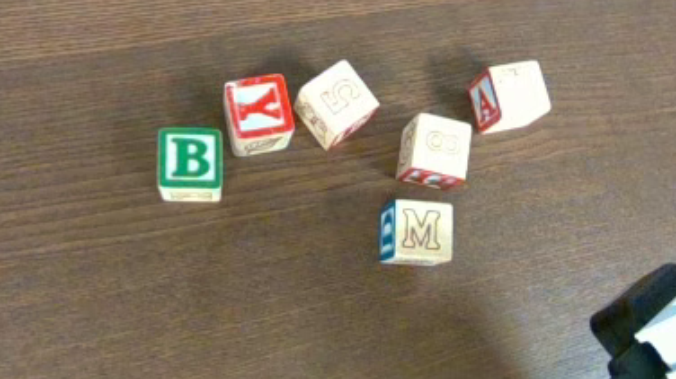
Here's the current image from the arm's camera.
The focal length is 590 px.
- Depth to the surface at [394, 69], please.
- Around 35.0 centimeters
- Depth to the surface at [222, 207], please.
- Around 31.0 centimeters
- Depth to the surface at [635, 216], please.
- Around 36.0 centimeters
- Depth to the surface at [164, 308], please.
- Around 29.2 centimeters
